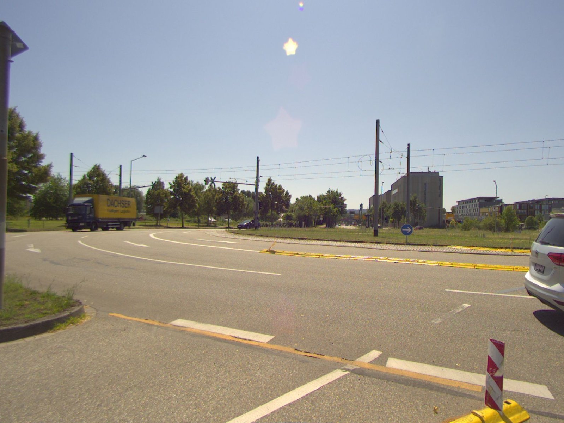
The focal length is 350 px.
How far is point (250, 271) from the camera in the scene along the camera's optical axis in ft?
28.4

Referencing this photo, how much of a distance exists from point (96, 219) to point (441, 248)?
34570 mm

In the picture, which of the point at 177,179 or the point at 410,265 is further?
the point at 177,179

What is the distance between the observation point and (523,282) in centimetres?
453

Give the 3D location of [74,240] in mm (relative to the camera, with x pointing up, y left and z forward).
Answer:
(-1411, 10303, 17752)

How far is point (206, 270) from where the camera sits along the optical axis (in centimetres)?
898

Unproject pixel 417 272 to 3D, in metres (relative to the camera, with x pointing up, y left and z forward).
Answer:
(-1.50, -3.47, 8.75)

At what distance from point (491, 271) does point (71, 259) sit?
11375mm

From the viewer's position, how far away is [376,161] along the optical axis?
2665 cm

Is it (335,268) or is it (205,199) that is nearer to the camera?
(335,268)

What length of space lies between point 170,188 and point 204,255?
53225mm

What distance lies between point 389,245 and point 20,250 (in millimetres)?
14982

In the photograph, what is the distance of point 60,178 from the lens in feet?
259

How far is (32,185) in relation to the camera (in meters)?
36.1

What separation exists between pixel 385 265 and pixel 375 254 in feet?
6.31

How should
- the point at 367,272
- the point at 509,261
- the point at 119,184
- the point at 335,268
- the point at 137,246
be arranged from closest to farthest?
1. the point at 509,261
2. the point at 367,272
3. the point at 335,268
4. the point at 137,246
5. the point at 119,184

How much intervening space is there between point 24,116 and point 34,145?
356 centimetres

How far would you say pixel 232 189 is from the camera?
226 ft

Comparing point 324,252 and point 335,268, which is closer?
point 335,268

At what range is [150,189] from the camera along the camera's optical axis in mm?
66755

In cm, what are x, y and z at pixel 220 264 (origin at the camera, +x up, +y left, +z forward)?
(-144, 173, 984)

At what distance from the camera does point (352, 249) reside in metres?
14.5

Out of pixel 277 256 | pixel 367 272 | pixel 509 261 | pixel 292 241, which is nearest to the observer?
pixel 509 261
